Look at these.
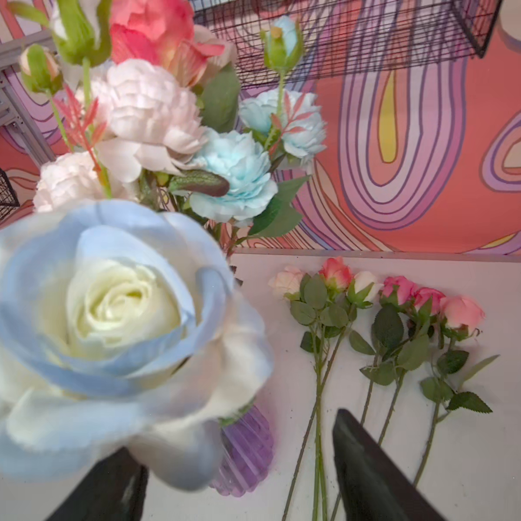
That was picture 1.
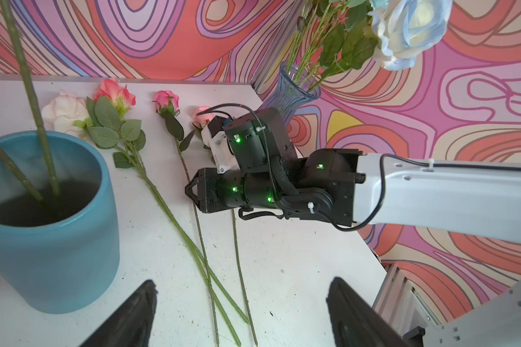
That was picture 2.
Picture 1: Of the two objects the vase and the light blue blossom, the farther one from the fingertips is the vase.
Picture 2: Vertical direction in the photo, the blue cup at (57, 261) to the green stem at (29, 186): up.
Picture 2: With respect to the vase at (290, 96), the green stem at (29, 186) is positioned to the left in the frame.
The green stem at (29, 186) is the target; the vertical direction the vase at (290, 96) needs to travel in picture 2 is down.
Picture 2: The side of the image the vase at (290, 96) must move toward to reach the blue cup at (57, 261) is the left.
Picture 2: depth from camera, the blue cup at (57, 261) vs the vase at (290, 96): closer
